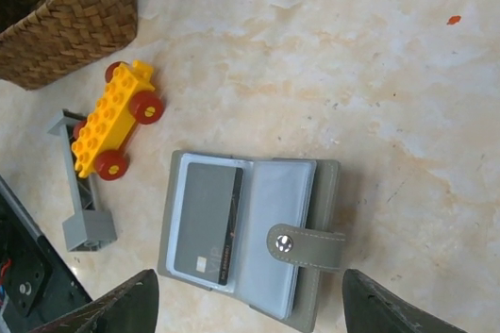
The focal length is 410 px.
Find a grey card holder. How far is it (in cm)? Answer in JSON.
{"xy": [287, 246], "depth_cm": 22.7}
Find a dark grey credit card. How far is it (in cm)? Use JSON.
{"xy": [212, 190], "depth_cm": 30.3}
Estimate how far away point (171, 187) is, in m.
0.332
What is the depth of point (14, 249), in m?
0.459
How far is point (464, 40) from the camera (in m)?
0.228
